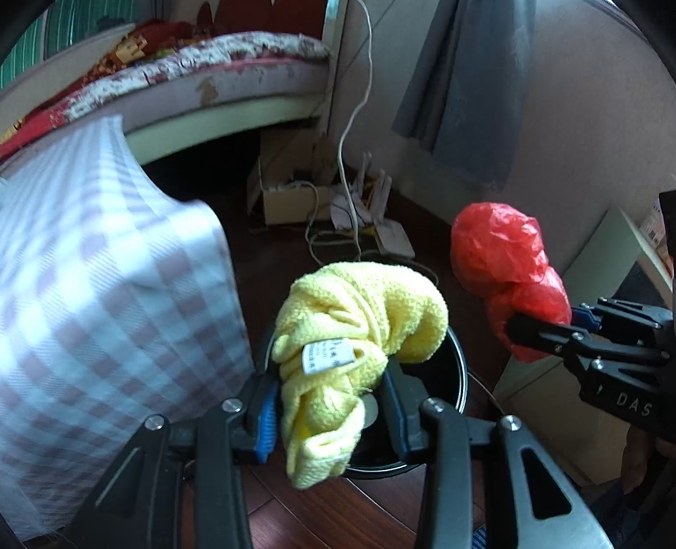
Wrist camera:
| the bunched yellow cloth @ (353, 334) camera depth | 4 inches |
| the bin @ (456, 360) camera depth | 11 inches |
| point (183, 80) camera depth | 17 inches |
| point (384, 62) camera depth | 24 inches |
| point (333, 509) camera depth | 13 inches |
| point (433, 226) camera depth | 32 inches |
